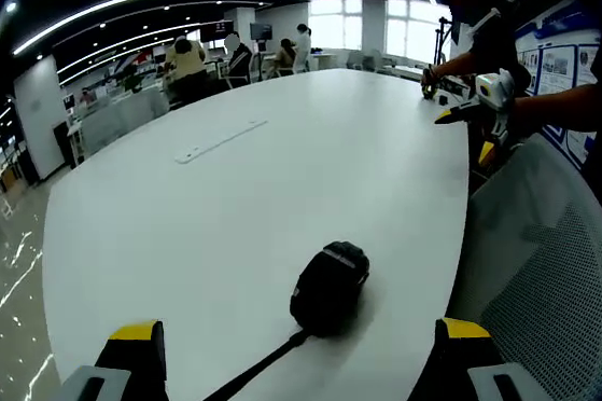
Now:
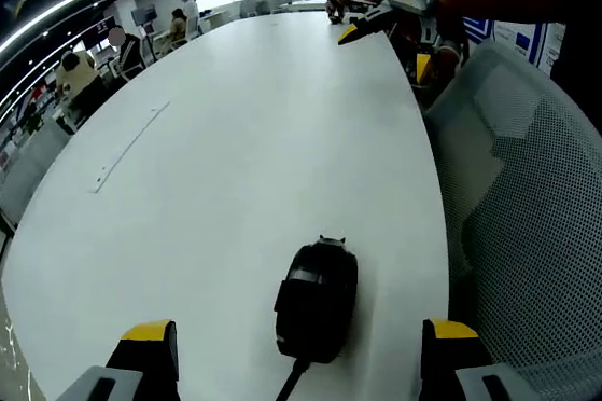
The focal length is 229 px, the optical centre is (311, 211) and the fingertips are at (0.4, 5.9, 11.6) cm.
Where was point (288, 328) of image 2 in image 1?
[304, 291]
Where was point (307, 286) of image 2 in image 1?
[332, 261]
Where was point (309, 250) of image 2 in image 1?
[337, 243]
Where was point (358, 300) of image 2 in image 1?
[365, 304]
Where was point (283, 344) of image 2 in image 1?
[295, 300]
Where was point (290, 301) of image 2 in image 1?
[315, 270]
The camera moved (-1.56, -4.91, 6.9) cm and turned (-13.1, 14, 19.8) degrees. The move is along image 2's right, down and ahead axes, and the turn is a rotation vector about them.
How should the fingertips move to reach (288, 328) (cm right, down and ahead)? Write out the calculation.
Match in image 1: (304, 291)
Lens distortion: too large to triangulate
Depth by eye ≈ 12.5 cm
Right of the camera ≈ -1.4 cm
Down from the camera ≈ 7.0 cm
Offset = (right, down, depth) − fingertips = (-1.4, 7.0, 12.5) − (0.4, 5.9, 11.6) = (-1.8, 1.1, 0.9) cm
Between the fingers? maybe
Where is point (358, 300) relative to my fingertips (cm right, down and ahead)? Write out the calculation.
Match in image 1: (365, 304)
Lens distortion: small
Without the rotation = (365, 304) rotated by (13.1, -14, -19.8) degrees = (325, 234)
Disparity in y = 234 − 300 = -66 px
Pixels from centre = 234 − 211 = 23 px
Depth = (focal length × move down − pixels from centre × move ahead) ÷ disparity = (229 × (-4.91) − 23 × 6.9) ÷ (-66) = (-1124.39 − 158.7) ÷ (-66) = -1283.09 ÷ (-66) = 19.4 cm
Right of the camera ≈ 4.3 cm
Down from the camera ≈ 8.0 cm
Offset = (right, down, depth) − fingertips = (4.3, 8.0, 19.4) − (0.4, 5.9, 11.6) = (3.9, 2.1, 7.8) cm
Between the fingers? no
